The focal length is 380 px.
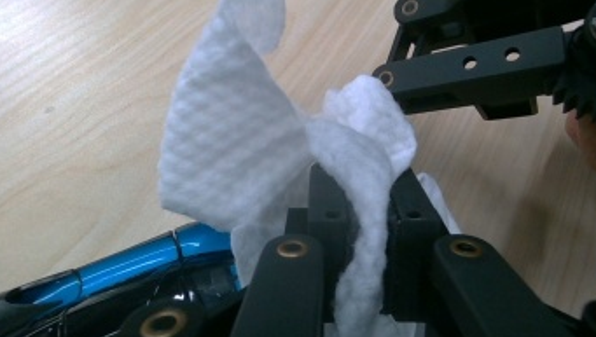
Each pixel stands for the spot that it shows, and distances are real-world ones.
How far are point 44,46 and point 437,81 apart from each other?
0.162 m

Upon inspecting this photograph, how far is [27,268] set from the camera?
0.122 meters

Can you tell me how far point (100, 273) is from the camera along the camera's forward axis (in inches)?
3.91

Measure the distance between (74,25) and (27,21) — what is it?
0.063 feet

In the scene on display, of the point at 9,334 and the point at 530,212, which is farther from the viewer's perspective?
the point at 530,212

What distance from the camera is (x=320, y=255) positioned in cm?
6.4

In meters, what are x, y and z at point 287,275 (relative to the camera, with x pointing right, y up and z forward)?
(-0.002, -0.017, 0.061)

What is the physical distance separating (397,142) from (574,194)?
0.110 metres

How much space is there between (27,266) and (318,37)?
14.5cm

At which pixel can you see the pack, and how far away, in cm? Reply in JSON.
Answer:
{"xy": [124, 257], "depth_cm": 10.2}

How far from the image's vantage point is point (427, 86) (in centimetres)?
10.2

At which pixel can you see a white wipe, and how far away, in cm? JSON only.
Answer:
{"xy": [238, 149], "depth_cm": 8.2}

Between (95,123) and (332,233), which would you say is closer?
(332,233)

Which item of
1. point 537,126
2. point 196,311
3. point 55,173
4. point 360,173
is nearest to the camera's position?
point 196,311

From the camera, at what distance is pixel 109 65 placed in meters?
0.164

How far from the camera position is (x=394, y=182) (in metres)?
0.085

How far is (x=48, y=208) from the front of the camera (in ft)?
0.432

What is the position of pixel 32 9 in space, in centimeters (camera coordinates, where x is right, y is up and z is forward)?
(-11.9, 7.2, 17.7)

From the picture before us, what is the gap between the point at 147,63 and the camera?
166 mm
